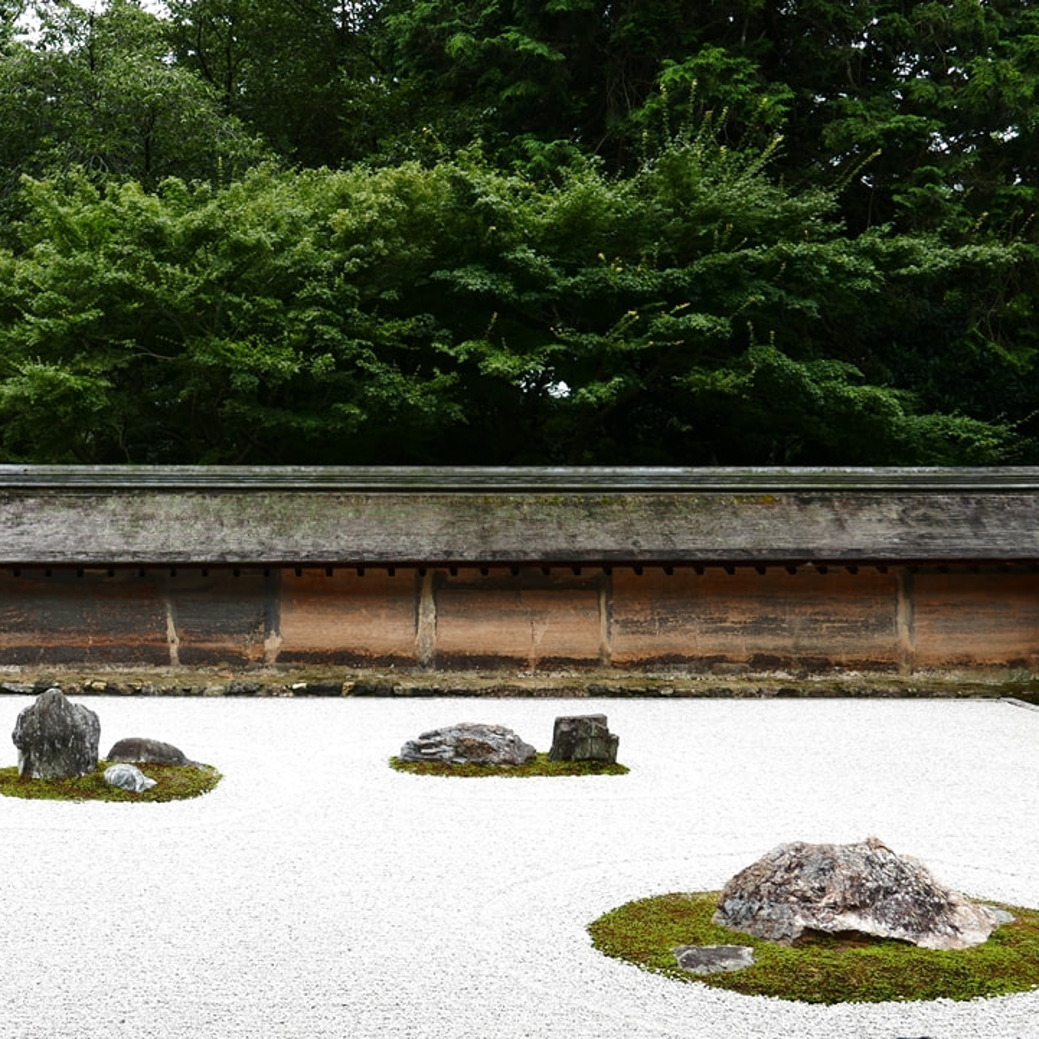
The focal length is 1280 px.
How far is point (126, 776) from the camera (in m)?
7.730
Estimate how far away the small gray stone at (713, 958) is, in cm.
464.1
